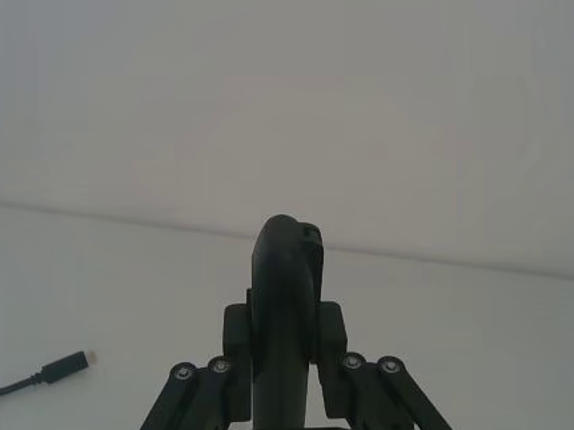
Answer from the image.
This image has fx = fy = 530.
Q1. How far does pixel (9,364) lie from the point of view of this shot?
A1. about 0.361 metres

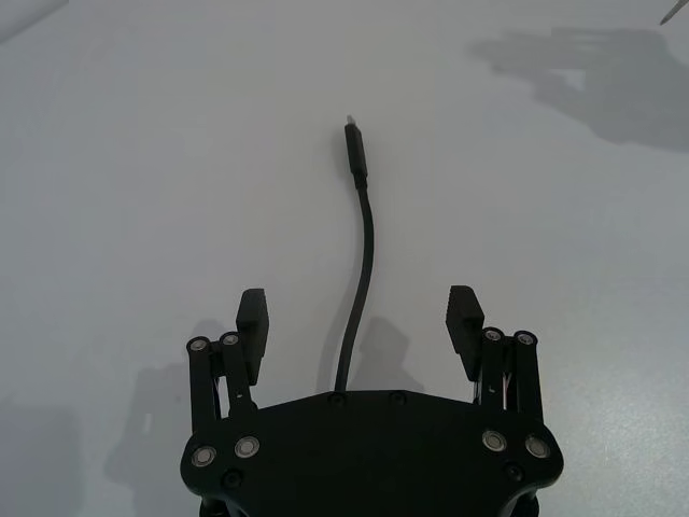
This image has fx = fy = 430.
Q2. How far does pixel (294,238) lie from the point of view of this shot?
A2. about 0.224 metres

